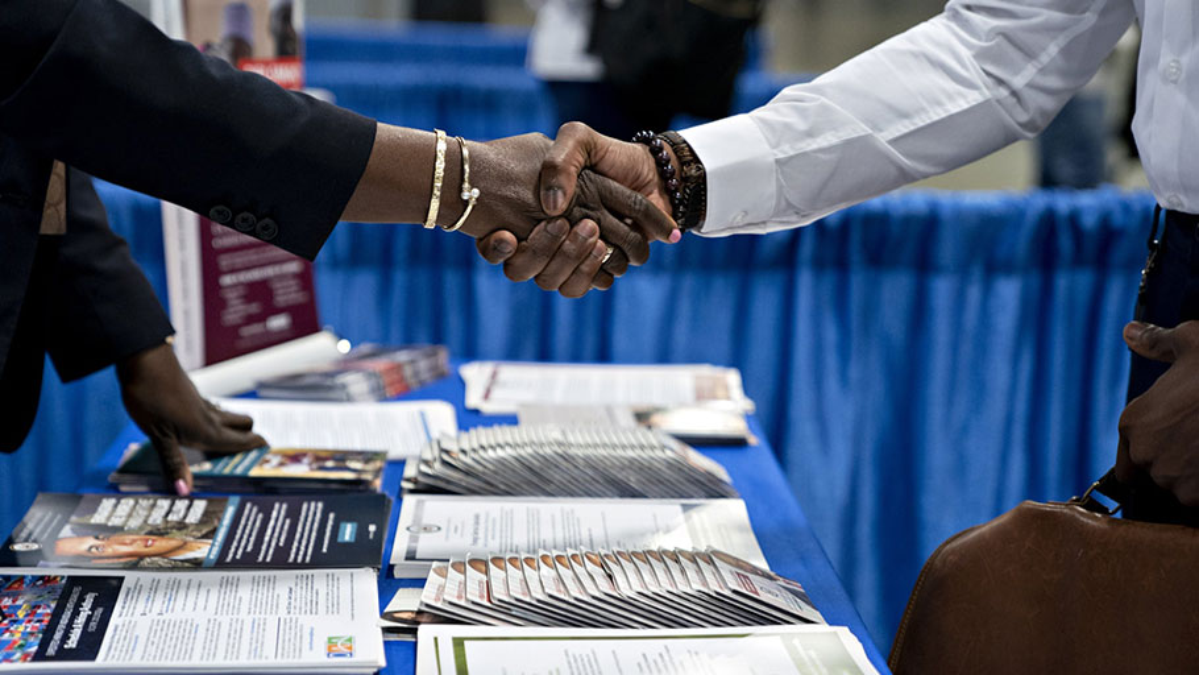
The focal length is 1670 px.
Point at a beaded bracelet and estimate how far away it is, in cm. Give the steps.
Position in the image: (689, 181)
Opposite edges: (677, 132), (698, 226)
Apparent span = sqrt((698 - 677)^2 + (226 - 132)^2) = 96 px
Physical span: about 7.8 cm
Distance = focal length * physical span / apparent span = 1670 * 7.8 / 96 = 135.7 cm
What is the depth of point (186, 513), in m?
1.14
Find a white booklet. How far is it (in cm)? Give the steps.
Position in the image: (563, 526)
Opposite edges: (397, 529), (747, 524)
Apparent span = sqrt((747 - 397)^2 + (529 - 524)^2) = 350 px
Physical span: about 24.2 cm
Distance = focal length * physical span / apparent span = 1670 * 24.2 / 350 = 115.5 cm
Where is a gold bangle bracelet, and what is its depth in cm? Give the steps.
Position in the image: (436, 182)
Opposite edges: (431, 228), (442, 131)
Apparent span = sqrt((442 - 431)^2 + (228 - 131)^2) = 98 px
Physical span: about 7.1 cm
Distance = focal length * physical span / apparent span = 1670 * 7.1 / 98 = 121.0 cm
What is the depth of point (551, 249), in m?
1.30
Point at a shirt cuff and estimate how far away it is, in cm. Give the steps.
Position in the image: (734, 173)
Opposite edges: (727, 117), (741, 230)
Apparent span = sqrt((741 - 727)^2 + (230 - 117)^2) = 114 px
Physical span: about 9.1 cm
Distance = focal length * physical span / apparent span = 1670 * 9.1 / 114 = 133.3 cm
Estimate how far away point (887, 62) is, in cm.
135.8
